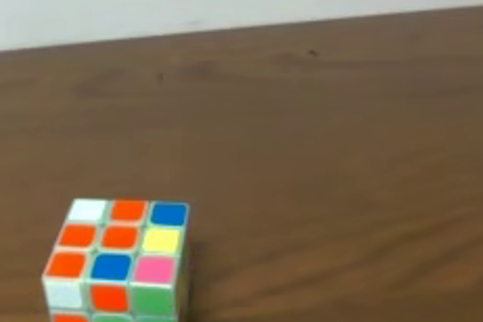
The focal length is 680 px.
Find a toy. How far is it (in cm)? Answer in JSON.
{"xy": [113, 274], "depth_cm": 27.5}
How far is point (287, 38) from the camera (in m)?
0.59
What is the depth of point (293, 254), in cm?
36.2
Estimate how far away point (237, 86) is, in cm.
52.0
